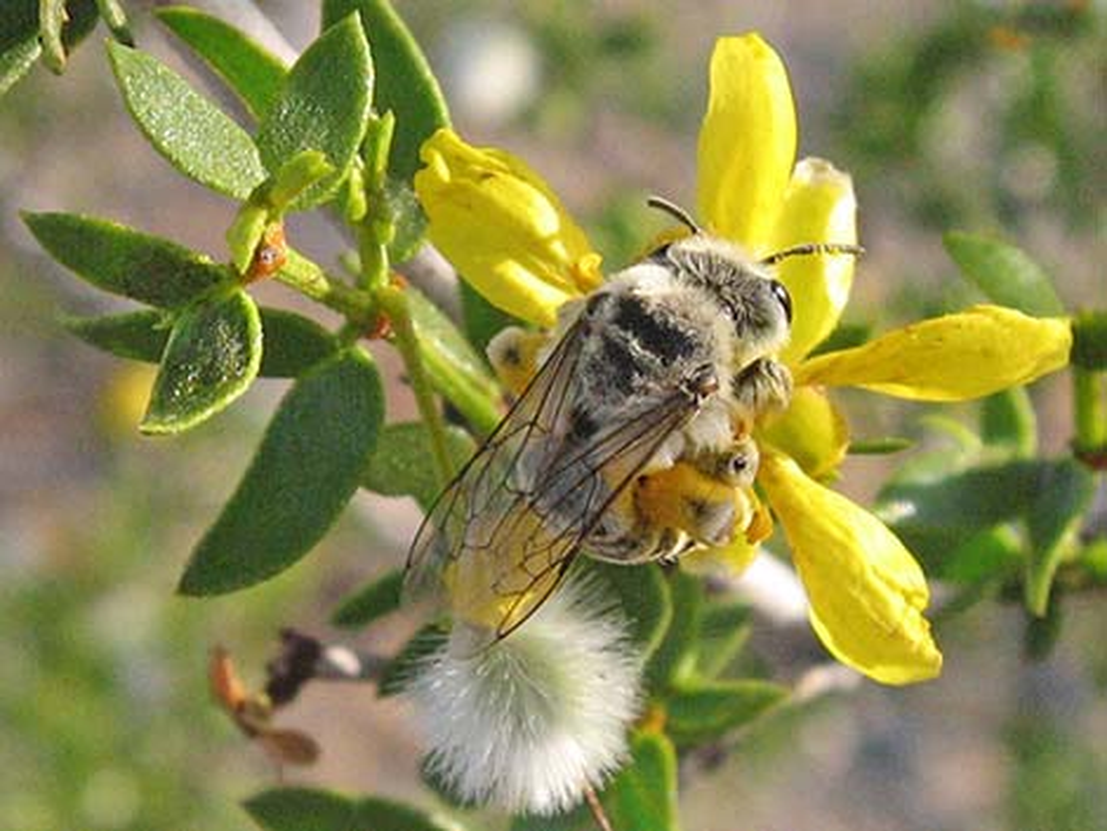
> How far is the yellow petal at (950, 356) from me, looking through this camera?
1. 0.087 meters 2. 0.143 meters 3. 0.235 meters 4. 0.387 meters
1.
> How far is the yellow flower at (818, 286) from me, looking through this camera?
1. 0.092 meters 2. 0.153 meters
1.
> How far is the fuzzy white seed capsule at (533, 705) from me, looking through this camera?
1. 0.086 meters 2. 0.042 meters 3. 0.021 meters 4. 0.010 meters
1.
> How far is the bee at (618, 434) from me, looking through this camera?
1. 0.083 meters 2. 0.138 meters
1.
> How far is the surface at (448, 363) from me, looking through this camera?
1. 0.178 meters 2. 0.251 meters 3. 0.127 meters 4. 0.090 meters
4.
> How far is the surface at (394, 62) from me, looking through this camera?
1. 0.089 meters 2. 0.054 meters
1.
